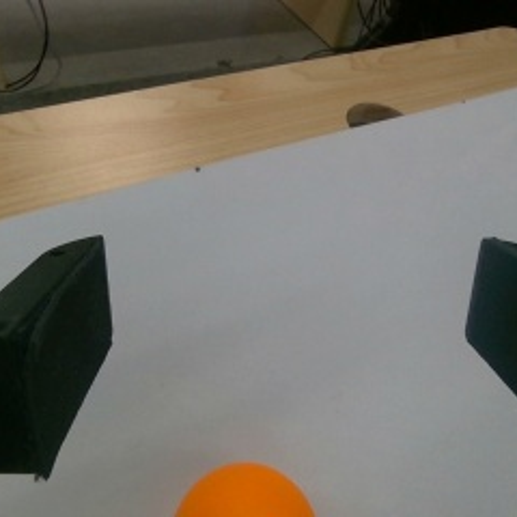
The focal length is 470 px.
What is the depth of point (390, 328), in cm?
19.6
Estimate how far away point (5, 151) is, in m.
0.258
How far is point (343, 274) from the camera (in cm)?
21.0
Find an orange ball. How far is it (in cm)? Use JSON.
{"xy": [246, 490], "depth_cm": 11.8}
